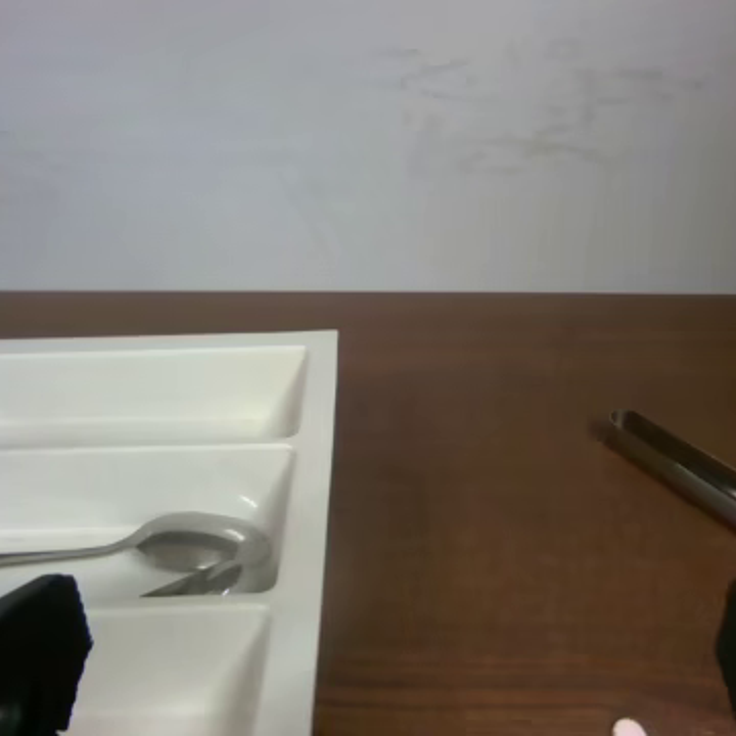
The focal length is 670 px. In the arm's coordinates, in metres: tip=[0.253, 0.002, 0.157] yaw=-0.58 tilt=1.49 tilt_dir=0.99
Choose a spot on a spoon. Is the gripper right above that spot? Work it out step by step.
Spoon: at (189, 540)
Going straight down, the gripper lands: below the picture
Error right in the picture ~ -0.105 m
Error up in the picture ~ 0.179 m
Picture right, in the arm's axes = (cos(yaw), sin(yaw)) = (cos(-0.58), sin(-0.58)) = (0.836, -0.548)
Picture up, in the arm's axes = (-sin(yaw), cos(yaw)) = (0.548, 0.836)
Move = error right * picture right + error up * picture up = -0.105 * (0.836, -0.548) + 0.179 * (0.548, 0.836) = (0.010, 0.207) m
Target = tip + move = (0.253, 0.002) + (0.010, 0.207) = (0.263, 0.209) m
Distance to move = sqrt(0.010**2 + 0.207**2) = 0.207 m
Lined up (within 0.02 m)? 0.207 >= 0.02, so no
